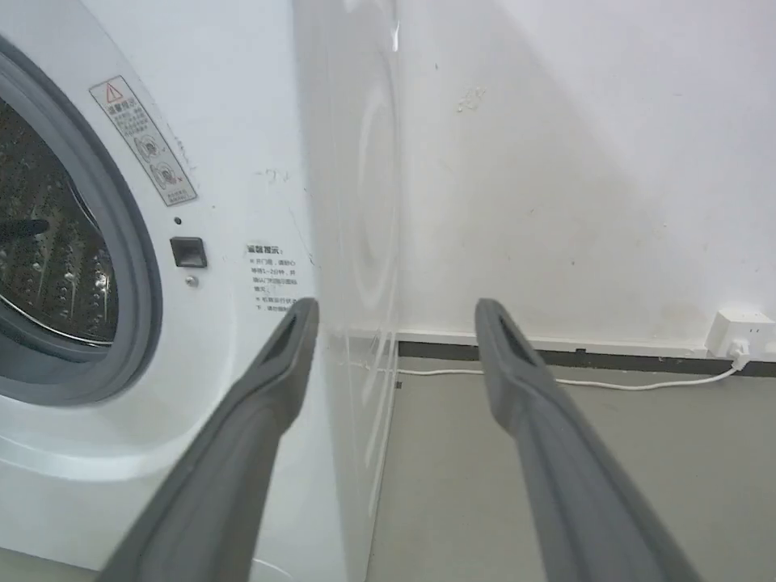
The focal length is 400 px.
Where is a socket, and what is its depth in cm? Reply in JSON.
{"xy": [741, 324], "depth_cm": 75.6}
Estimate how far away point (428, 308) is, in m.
0.85
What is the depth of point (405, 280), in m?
0.83
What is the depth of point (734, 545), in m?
0.53
